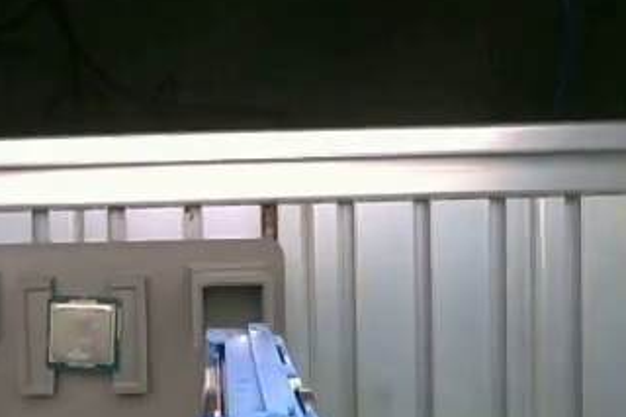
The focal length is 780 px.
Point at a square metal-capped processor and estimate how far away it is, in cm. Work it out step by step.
Position in the image: (85, 324)
Edge pixels: (83, 368), (85, 298)
Size in the image = sqrt((85 - 83)^2 + (368 - 298)^2) = 70 px
Real size: about 3.5 cm
Distance from the camera = focal length * real size / size in the image = 780 * 3.5 / 70 = 39.0 cm
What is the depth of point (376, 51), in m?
1.204
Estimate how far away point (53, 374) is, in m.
0.389
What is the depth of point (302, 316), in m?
0.402
